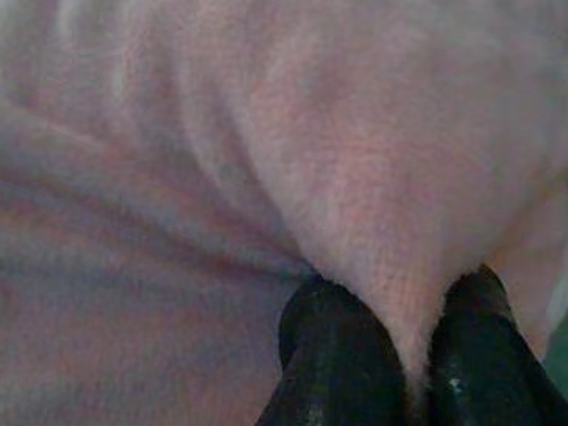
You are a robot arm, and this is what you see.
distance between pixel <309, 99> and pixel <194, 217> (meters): 0.026
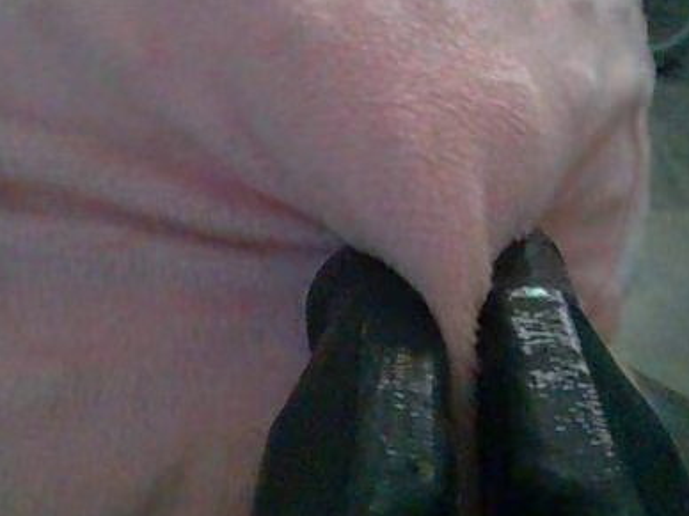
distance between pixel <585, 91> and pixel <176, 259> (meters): 0.060
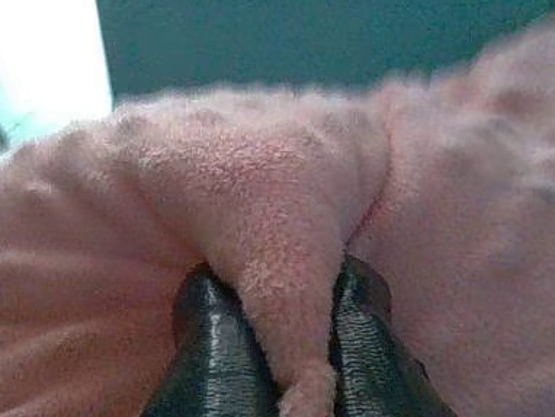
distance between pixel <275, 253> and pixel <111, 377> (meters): 0.050
